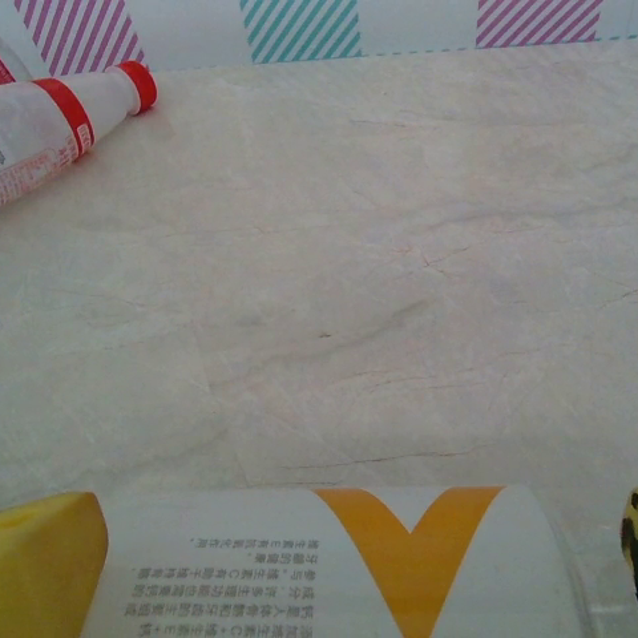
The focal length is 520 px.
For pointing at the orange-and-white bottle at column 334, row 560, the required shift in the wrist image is down.
